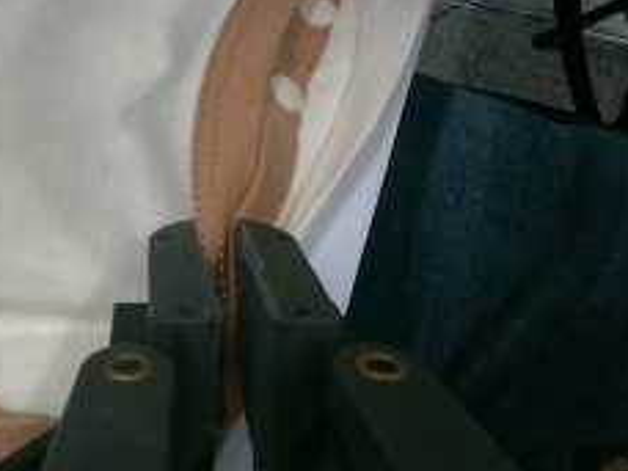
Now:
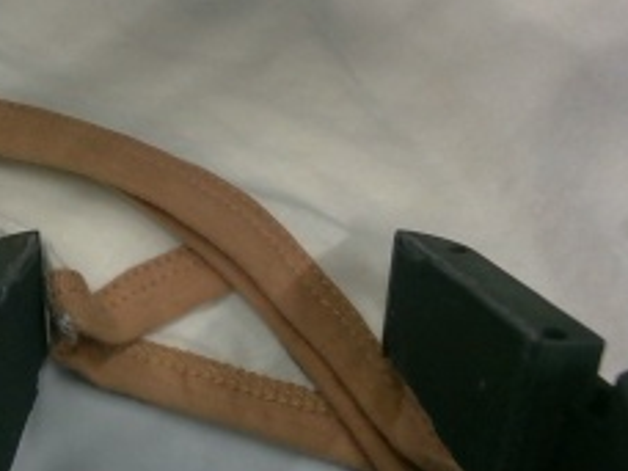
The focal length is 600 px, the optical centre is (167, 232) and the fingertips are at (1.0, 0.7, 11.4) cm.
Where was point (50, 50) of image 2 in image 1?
out of view
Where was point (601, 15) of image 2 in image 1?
out of view
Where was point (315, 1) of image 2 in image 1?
out of view
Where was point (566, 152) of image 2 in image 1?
[50, 75]
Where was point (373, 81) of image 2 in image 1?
out of view
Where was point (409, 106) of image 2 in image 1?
out of view
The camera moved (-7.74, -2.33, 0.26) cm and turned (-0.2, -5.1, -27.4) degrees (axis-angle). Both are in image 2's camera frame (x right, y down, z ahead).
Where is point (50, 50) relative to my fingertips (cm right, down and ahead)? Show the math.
In image 1: out of view, so can't triangulate
Estimated depth ~ 13.3 cm
Right of the camera = (x - centre x) * depth / focal length = (50 - 167) * 13.3 / 600 = -2.6 cm
Down from the camera = (y - centre y) * depth / focal length = (50 - 232) * 13.3 / 600 = -4.0 cm
Offset = (right, down, depth) - fingertips = (-2.6, -4.0, 13.3) - (1.0, 0.7, 11.4) = (-3.6, -4.7, 1.9) cm
Between the fingers? no
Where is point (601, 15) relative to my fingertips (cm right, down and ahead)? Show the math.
In image 1: out of view, so can't triangulate
Estimated depth ~ 15.8 cm
Right of the camera ~ 11.6 cm
Down from the camera ~ -5.8 cm
Offset = (right, down, depth) - fingertips = (11.6, -5.8, 15.8) - (1.0, 0.7, 11.4) = (10.6, -6.5, 4.4) cm
Between the fingers? no
